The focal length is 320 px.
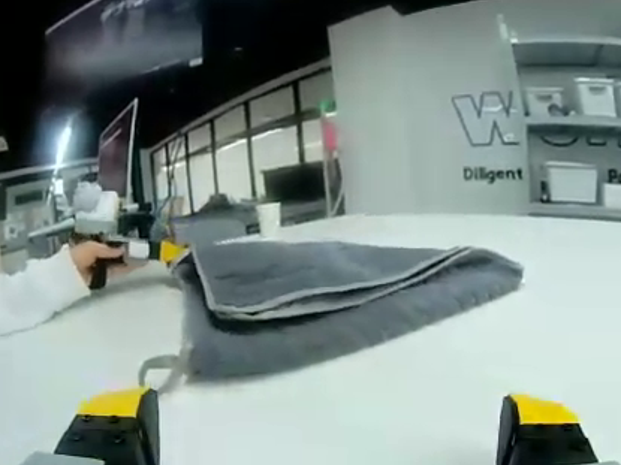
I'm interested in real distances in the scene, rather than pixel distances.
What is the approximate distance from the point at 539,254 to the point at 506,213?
2275mm

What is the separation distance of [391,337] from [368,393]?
0.08 m

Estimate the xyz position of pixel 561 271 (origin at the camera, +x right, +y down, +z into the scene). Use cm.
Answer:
(32.7, 4.5, 31.5)

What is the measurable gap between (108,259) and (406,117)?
8.702 ft

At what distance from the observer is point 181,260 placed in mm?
441

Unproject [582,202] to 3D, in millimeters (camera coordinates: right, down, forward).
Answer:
(1849, -246, 1565)

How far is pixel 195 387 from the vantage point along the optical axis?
0.18 m

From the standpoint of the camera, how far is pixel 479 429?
4.59 inches

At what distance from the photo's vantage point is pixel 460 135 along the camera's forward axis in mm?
2398

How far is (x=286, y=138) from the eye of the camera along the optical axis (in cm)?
418.0

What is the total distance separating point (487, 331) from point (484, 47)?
2.86 m

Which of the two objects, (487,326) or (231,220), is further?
(231,220)

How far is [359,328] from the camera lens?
239 millimetres

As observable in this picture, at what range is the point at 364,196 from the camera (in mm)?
2931

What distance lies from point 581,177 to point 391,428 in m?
2.31

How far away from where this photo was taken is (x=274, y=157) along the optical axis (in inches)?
171.71

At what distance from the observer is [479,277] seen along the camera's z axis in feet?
0.97

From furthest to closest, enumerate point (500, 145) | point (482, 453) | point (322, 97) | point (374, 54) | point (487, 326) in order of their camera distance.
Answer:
point (322, 97) > point (374, 54) > point (500, 145) > point (487, 326) > point (482, 453)

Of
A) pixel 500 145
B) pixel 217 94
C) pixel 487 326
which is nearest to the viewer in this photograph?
pixel 487 326

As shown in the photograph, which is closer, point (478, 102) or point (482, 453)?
point (482, 453)

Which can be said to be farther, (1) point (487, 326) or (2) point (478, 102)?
(2) point (478, 102)

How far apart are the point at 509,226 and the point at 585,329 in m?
0.56

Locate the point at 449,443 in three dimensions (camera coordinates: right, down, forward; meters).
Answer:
(0.065, 0.097, 0.113)
